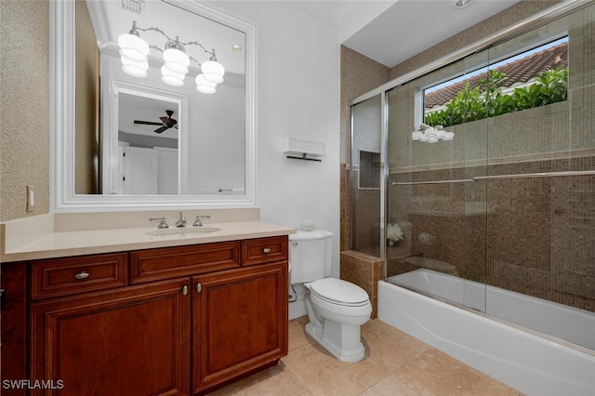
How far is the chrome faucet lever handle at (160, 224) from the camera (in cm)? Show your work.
Opposite edges: (149, 221), (166, 220)
Physical size ≈ 10.4 cm
Size in the image = √((166 − 149)² + (221 − 220)²) = 17 px
Focal length ≈ 250 px
Depth = focal length × physical size / size in the image = 250 × 10.4 / 17 = 152.9 cm
